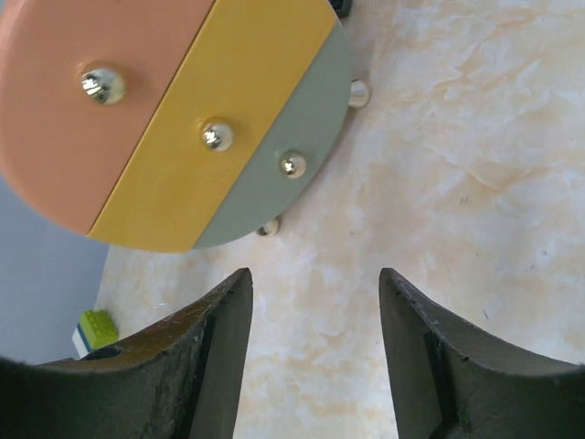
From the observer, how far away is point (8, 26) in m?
0.20

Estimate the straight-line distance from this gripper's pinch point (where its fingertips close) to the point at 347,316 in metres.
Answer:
0.20

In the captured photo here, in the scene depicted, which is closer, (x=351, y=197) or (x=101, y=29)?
(x=101, y=29)

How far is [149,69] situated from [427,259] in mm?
227

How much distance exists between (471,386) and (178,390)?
0.171 feet

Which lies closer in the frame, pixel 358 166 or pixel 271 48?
pixel 271 48

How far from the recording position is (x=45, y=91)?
0.714 ft

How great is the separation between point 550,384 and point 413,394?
60mm

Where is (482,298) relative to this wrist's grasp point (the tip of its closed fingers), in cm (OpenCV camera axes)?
(12.3, 3.3, 11.4)

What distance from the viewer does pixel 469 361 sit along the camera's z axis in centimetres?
6.5

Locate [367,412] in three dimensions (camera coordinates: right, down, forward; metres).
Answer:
(0.060, 0.152, 0.305)

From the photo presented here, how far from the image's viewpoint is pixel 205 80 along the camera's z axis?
25.2 centimetres

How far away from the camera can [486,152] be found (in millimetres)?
279

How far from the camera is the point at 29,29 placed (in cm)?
20.0

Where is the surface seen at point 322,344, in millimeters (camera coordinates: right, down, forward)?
(27, 110, 346)

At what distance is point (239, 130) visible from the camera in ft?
0.94

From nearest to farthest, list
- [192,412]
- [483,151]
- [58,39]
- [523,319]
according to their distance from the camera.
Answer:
[192,412] → [58,39] → [523,319] → [483,151]

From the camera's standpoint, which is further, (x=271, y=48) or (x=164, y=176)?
(x=164, y=176)

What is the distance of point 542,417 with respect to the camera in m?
0.04

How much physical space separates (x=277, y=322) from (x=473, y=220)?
20.8cm

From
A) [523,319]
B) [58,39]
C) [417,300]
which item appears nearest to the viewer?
[417,300]

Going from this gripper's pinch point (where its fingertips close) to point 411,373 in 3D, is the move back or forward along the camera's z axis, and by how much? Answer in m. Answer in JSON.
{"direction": "back", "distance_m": 0.051}

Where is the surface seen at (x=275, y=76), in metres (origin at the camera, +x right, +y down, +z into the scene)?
(-0.011, -0.098, 0.274)

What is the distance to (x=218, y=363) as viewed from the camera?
0.10m

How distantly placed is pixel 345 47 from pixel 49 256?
0.59 metres

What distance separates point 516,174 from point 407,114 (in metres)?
0.11

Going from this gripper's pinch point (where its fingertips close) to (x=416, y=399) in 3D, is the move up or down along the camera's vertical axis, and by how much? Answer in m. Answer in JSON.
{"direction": "down", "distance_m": 0.022}
